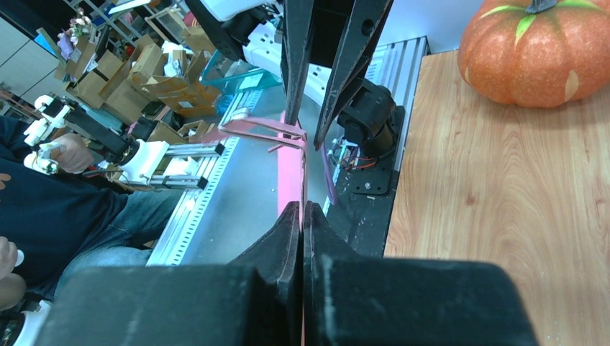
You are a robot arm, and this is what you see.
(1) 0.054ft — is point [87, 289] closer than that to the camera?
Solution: no
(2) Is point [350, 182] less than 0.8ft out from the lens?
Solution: no
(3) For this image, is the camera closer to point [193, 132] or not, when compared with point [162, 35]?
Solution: yes
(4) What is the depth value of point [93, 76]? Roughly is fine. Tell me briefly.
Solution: 11ft or so.
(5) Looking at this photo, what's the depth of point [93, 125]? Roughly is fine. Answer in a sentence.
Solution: The camera is 3ft from point [93, 125].
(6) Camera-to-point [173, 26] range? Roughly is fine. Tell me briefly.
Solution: Looks like 12ft.
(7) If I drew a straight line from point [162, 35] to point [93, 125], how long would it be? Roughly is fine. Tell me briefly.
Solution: Around 12ft.
